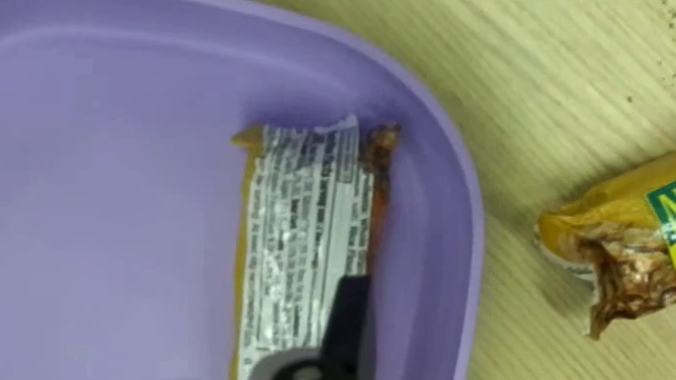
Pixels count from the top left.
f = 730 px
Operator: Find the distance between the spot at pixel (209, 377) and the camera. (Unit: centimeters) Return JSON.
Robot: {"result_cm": 24.4}
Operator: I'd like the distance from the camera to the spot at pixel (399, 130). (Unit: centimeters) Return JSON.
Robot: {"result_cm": 21.9}
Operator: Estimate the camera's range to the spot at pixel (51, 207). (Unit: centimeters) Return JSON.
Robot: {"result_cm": 23.6}
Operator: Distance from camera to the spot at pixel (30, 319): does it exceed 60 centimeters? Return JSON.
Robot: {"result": false}
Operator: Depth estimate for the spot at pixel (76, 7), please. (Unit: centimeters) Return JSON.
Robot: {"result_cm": 21.3}
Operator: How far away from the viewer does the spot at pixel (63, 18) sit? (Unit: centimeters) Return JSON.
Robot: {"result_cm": 21.9}
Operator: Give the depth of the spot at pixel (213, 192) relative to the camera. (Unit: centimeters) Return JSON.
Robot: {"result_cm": 23.2}
